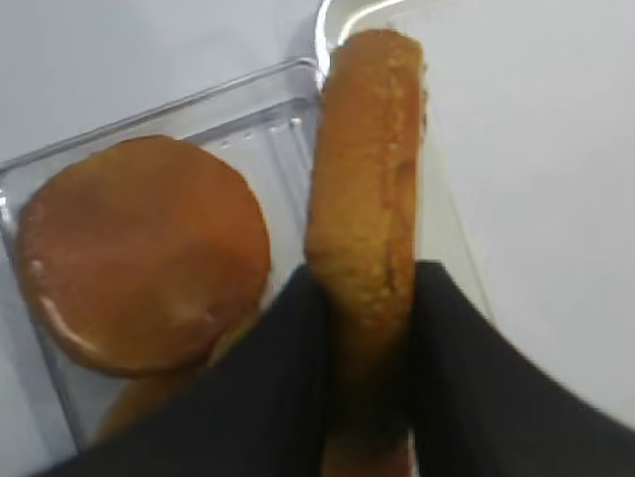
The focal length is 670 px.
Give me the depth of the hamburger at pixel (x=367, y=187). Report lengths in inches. 4.1 inches
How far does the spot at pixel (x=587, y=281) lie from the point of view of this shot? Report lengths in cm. 31.2 centimetres
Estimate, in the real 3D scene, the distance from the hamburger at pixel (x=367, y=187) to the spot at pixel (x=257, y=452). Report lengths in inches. 2.0 inches
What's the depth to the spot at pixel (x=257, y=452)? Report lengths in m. 0.063 metres
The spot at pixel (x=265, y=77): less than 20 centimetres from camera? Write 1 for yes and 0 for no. 0
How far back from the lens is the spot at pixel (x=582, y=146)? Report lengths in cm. 30.9 centimetres
